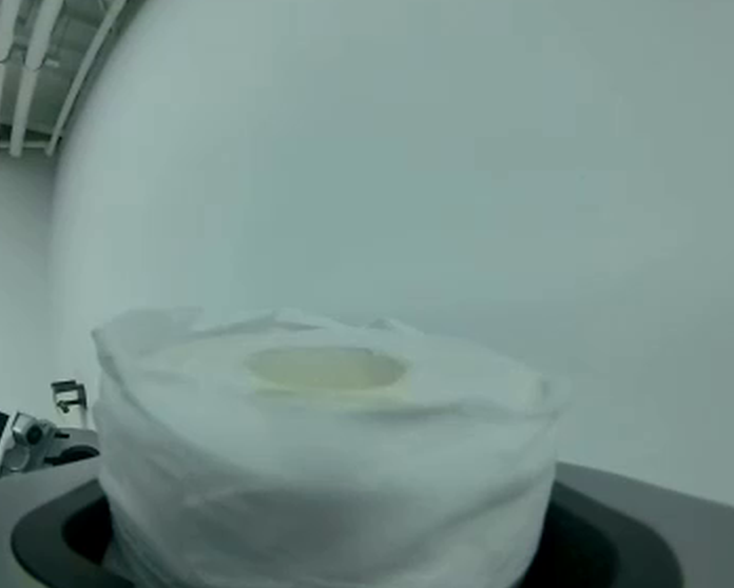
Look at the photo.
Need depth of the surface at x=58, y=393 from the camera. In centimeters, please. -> 83.1 centimeters
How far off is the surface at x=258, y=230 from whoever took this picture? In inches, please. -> 13.6 inches
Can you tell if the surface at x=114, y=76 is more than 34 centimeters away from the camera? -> Yes
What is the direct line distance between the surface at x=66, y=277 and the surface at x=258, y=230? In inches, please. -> 47.2 inches
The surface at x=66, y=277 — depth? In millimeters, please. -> 940 millimeters
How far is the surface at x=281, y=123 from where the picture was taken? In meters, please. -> 0.332 meters
